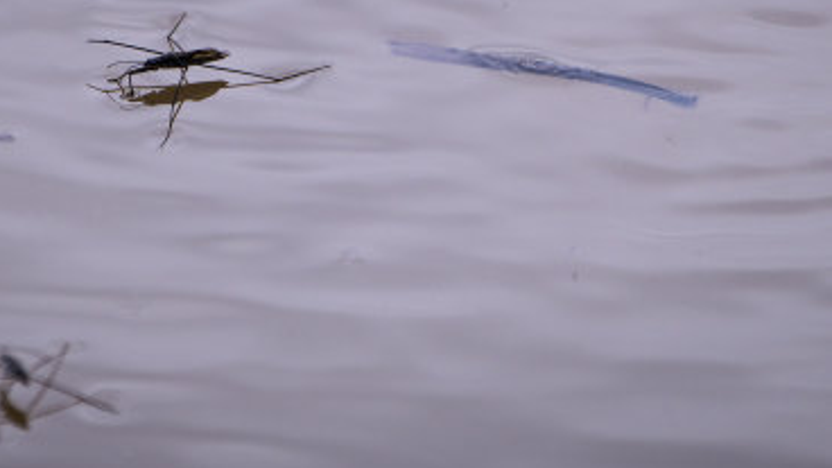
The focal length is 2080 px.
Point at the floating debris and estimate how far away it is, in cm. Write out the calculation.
Position in the image: (539, 68)
Edge pixels: (390, 44), (697, 98)
Size in the image = √((697 - 390)² + (98 - 44)²) = 312 px
True size ≈ 3.0 cm
Depth = focal length × true size / size in the image = 2080 × 3.0 / 312 = 20.0 cm
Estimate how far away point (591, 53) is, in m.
0.202
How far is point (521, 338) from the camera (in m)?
0.170
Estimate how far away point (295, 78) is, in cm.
19.8
